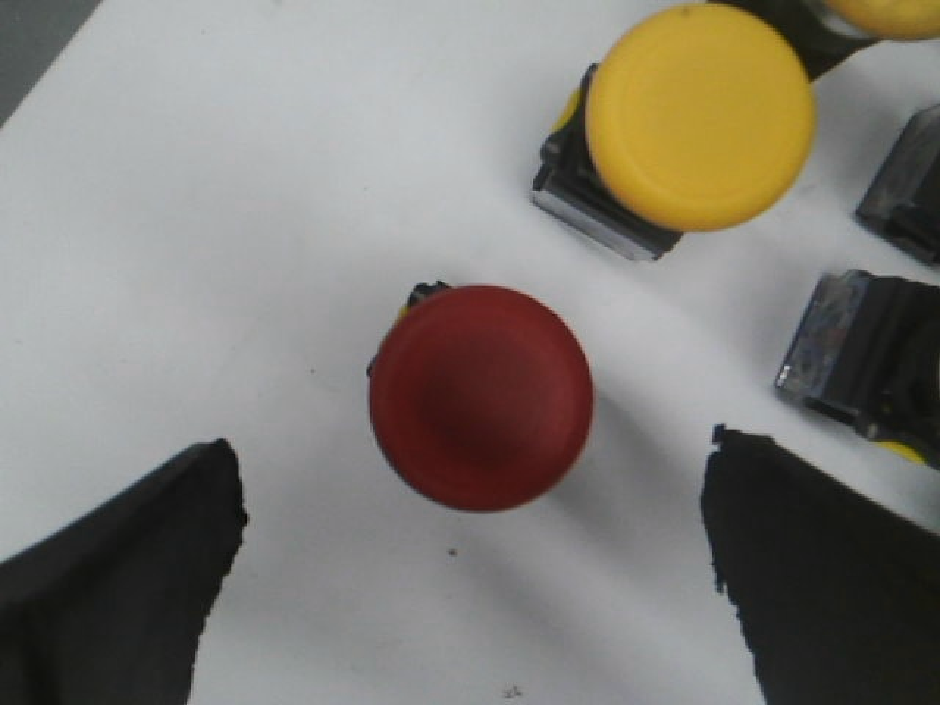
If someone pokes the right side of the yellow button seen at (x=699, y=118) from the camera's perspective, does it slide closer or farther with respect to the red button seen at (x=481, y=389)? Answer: closer
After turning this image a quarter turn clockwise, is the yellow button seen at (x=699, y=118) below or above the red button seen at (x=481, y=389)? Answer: below
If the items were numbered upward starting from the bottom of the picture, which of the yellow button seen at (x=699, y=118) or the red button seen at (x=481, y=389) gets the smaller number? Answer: the red button
